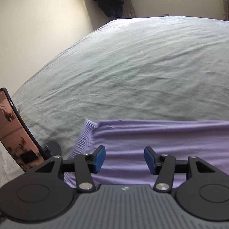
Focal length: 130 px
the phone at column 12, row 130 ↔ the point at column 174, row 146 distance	29cm
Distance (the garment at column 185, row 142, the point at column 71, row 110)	29cm
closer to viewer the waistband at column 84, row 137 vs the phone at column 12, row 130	the phone
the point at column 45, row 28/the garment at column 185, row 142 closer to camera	the garment at column 185, row 142
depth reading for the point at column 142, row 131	23cm
